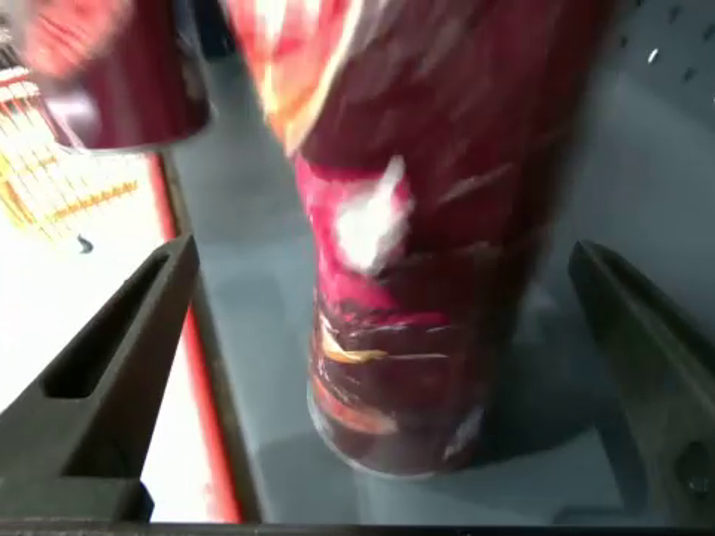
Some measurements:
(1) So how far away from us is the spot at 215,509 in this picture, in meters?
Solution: The camera is 0.173 m from the spot at 215,509.
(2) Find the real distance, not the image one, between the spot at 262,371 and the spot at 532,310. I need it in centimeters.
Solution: Looks like 12.1 cm.
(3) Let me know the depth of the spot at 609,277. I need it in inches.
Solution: Approximately 4.1 in.
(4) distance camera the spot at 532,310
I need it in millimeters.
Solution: The camera is 218 mm from the spot at 532,310.
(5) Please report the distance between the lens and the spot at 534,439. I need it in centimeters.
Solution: The spot at 534,439 sits about 18.2 cm away.
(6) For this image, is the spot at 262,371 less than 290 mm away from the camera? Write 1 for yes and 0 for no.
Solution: 1
